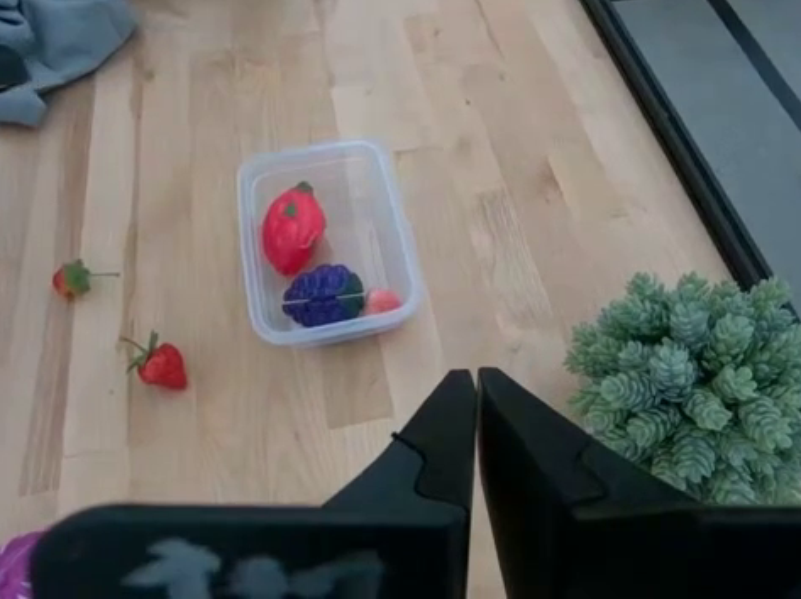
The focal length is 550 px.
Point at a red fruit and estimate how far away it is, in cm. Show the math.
Location: (293, 224)
Edge pixels: (272, 266), (312, 188)
Size in the image = sqrt((312 - 272)^2 + (266 - 188)^2) = 88 px
Real size ≈ 7.1 cm
Distance from the camera = focal length * real size / size in the image = 550 * 7.1 / 88 = 44.4 cm
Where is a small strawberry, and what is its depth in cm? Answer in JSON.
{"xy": [158, 362], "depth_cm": 38.8}
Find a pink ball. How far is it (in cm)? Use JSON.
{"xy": [0, 571], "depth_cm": 31.1}
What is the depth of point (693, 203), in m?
0.49
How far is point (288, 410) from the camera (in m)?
0.40
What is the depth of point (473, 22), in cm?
60.8
